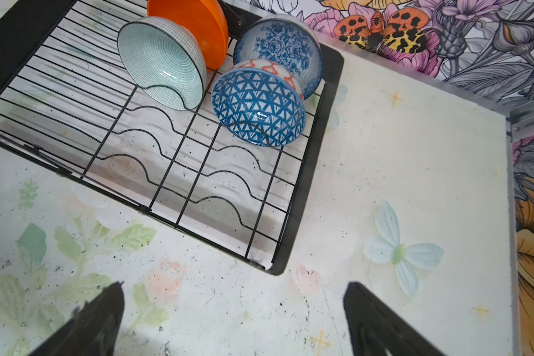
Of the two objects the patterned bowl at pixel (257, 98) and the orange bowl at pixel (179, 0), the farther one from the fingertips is the orange bowl.
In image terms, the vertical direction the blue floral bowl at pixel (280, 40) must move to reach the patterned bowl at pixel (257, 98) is down.
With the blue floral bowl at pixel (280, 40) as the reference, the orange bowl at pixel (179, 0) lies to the left in the picture.
